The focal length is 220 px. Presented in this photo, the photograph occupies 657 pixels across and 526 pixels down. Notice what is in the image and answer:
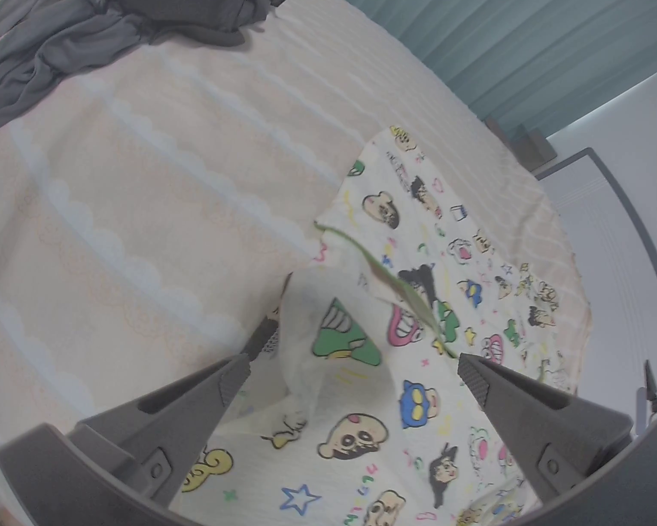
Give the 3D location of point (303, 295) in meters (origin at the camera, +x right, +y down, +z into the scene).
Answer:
(-0.015, 0.020, 0.138)

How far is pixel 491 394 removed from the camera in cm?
6.2

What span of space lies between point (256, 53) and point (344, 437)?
1.277 feet

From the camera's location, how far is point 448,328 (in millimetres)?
194

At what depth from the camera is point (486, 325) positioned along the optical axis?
0.745ft

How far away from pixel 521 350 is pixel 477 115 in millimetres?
1500

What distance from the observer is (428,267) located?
0.193 m

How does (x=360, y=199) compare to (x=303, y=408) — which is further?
(x=360, y=199)

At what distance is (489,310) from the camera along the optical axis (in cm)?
26.0

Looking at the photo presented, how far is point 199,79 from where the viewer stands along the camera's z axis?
0.157 metres

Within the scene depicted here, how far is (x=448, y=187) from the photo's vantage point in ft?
0.950

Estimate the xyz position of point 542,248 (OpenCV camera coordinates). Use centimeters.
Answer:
(57.0, -3.0, 43.5)

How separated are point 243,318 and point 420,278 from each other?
0.139m

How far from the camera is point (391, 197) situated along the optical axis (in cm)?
20.6

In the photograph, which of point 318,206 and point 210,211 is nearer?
point 210,211

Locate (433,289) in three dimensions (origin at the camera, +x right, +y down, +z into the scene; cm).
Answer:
(9.2, 2.4, 18.4)

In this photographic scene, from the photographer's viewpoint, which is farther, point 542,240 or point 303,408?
point 542,240

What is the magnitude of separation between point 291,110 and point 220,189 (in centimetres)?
12.5

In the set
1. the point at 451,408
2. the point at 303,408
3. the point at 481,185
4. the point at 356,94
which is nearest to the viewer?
the point at 303,408

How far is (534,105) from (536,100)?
3.4cm

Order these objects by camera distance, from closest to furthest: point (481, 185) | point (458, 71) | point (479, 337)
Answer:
point (479, 337) → point (481, 185) → point (458, 71)

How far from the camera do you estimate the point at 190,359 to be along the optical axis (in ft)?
0.352
